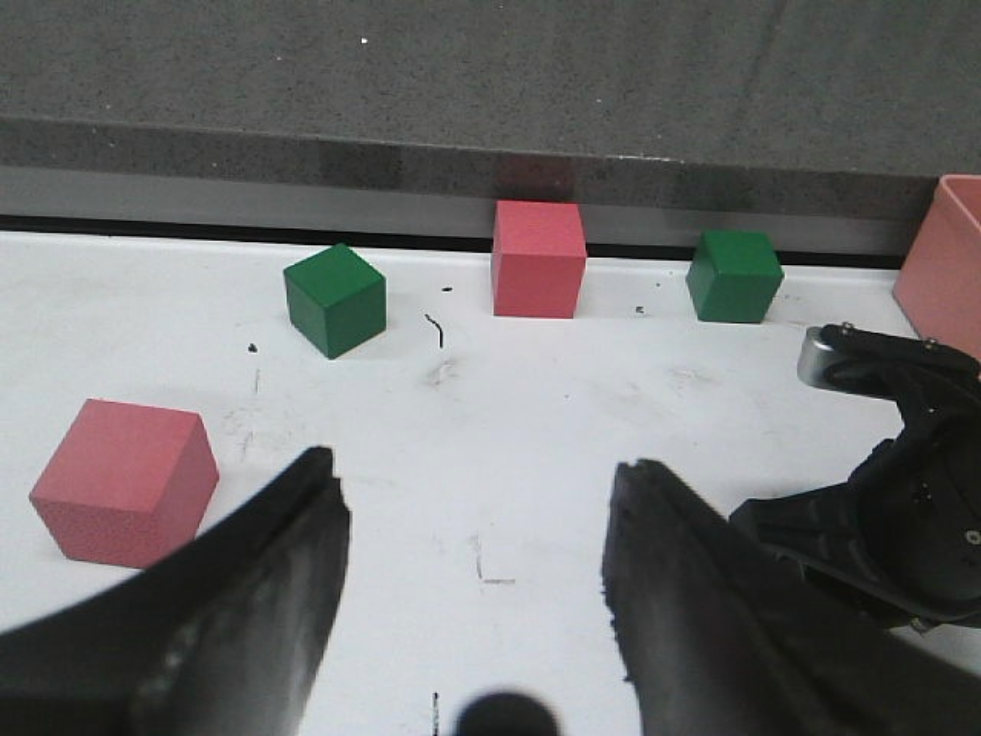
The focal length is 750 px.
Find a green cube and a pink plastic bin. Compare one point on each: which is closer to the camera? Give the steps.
Green cube: at (334, 292), depth: about 47.7 cm
Pink plastic bin: at (938, 284), depth: about 53.9 cm
Comparison: 47.7 < 53.9
Closer: green cube
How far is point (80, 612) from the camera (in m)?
0.07
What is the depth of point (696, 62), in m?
0.65
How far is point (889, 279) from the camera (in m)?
0.61
